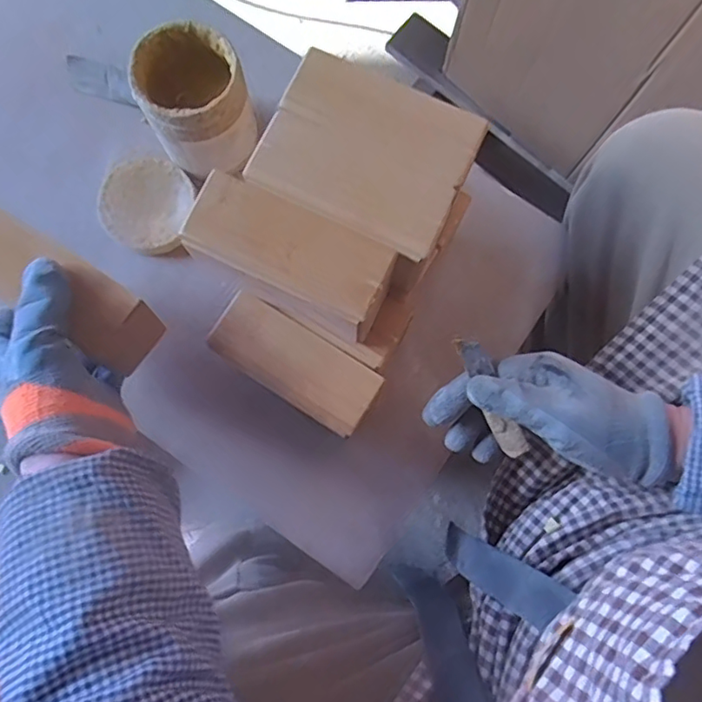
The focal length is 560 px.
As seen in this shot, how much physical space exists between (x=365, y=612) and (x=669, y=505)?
230 mm

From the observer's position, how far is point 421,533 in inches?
32.74

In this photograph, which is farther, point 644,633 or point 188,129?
point 188,129

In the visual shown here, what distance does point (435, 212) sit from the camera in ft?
1.132

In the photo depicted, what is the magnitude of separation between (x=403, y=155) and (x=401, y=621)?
1.090ft

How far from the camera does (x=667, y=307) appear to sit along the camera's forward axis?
1.348 feet

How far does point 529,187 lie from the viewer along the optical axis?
837mm

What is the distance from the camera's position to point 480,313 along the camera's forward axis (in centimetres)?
49.4

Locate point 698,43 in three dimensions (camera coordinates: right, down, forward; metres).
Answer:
(0.306, -0.270, 0.497)

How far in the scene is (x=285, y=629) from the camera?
1.292ft

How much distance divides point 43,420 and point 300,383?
0.162 m

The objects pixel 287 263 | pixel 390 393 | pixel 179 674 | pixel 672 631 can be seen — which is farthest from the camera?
pixel 390 393

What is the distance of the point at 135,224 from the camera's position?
1.598 ft

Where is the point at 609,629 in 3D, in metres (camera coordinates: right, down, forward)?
(0.105, 0.113, 0.229)

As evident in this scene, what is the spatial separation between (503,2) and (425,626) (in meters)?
0.642

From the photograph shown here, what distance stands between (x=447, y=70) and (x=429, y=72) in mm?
30

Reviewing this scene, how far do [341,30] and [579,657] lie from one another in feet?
3.253

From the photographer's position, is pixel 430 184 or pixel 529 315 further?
pixel 529 315

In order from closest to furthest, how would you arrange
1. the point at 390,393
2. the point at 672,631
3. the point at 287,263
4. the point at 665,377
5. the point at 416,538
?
the point at 672,631 < the point at 287,263 < the point at 665,377 < the point at 390,393 < the point at 416,538

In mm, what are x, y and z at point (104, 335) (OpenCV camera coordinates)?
(-158, -10, 363)

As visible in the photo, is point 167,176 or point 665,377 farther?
point 167,176

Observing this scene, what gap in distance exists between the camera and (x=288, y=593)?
0.425 metres

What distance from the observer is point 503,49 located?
67.9cm
